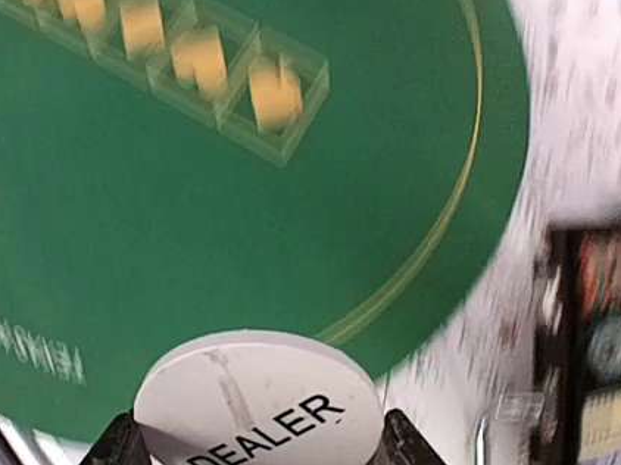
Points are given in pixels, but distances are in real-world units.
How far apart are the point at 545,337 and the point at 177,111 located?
240 millimetres

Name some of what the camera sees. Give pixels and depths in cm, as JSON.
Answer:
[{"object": "white DEALER button", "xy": [259, 409], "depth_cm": 8.5}]

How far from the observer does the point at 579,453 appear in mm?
234

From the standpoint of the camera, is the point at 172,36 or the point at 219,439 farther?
the point at 172,36

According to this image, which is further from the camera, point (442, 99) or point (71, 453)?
point (442, 99)

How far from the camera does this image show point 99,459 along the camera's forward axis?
71 mm

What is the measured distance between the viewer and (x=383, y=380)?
258 mm

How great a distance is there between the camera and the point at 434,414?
261 mm

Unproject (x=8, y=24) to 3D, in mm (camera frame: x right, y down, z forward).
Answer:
(-191, -130, 258)

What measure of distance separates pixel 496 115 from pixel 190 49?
187mm

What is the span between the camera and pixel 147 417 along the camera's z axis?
0.085 m

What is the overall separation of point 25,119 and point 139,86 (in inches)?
2.81

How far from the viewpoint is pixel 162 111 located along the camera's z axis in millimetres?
262

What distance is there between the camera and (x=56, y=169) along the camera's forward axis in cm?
25.1

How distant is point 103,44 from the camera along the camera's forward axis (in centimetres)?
26.3

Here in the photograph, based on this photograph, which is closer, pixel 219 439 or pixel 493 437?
pixel 219 439

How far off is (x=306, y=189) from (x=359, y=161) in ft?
0.110

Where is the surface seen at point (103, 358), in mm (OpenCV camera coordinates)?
(-106, 68, 242)
